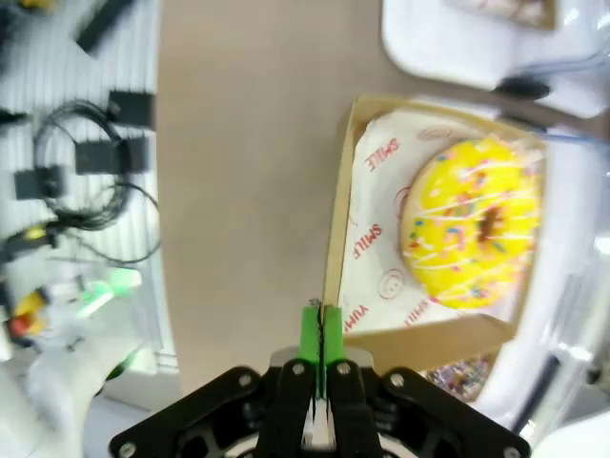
Find out if point (23, 321) is farther than 24 cm from the camera
A) Yes B) No
A)
Which has the larger distance to the camera, point (214, 340) or point (282, 408)?
A) point (282, 408) B) point (214, 340)
B)
How far is point (377, 163) away from point (259, 67)?
A) 63 cm B) 24 cm C) 39 cm
B)
Estimate how far from the lens point (259, 67) is.
A) 33 cm B) 72 cm C) 49 cm
A)
